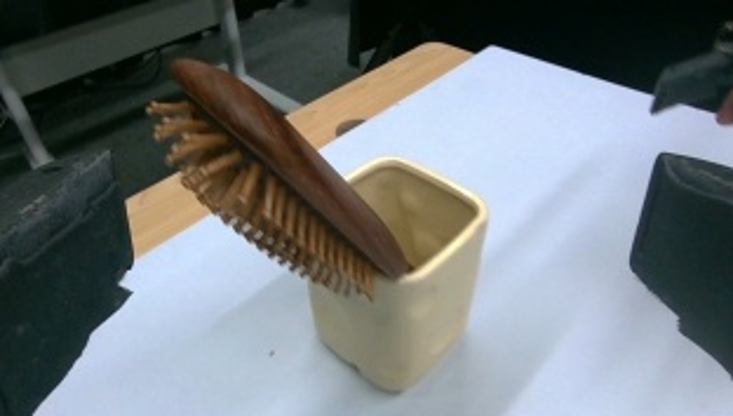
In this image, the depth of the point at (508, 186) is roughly 46.5cm.
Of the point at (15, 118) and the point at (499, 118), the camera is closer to the point at (499, 118).
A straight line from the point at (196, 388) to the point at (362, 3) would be 145.3cm long.
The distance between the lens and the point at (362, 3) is 156.2cm.
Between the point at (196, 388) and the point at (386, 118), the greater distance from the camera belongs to the point at (386, 118).
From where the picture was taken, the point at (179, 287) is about 38.1cm away.
